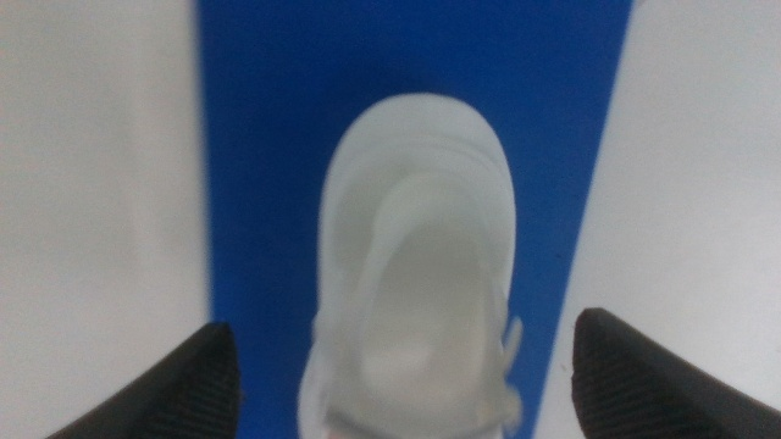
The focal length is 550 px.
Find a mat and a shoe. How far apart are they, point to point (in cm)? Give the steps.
Mat: at (270, 145), depth ≈ 13.8 cm
Shoe: at (415, 281), depth ≈ 14.6 cm
Gap across the image ≈ 5.1 cm
Depth gap = 14.6 − 13.8 = 0.8 cm
Total distance = √(gap across the image² + depth gap²) = √(5.1² + 0.8²) = 5.2 cm
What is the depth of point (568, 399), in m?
0.165
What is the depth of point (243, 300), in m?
0.151
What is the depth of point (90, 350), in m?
0.155
